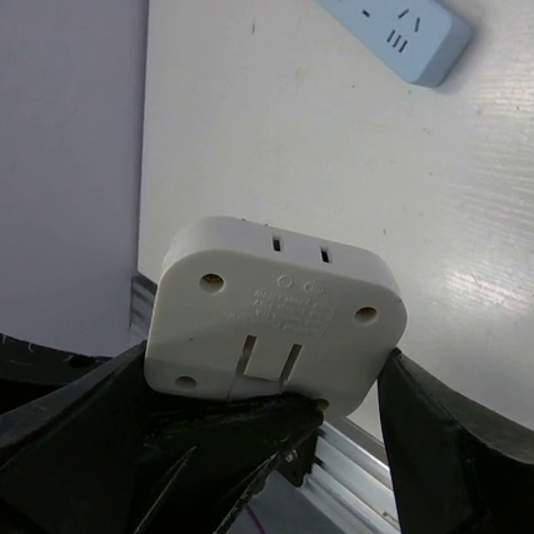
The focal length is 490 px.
Annotating this image, I draw a line starting at the blue plug and ending at the gripper. Does it head left or right?
=> left
From the camera's view, would pushing the white adapter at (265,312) on its left side make it slide toward the blue plug?
=> yes
If the camera faces along -z, as in OpenGL, which would have the smaller z coordinate, the white adapter or the blue plug?
=> the blue plug
If a level laser beam moves upward across the image from its bottom, which of the white adapter or the blue plug does it cross first?
=> the white adapter
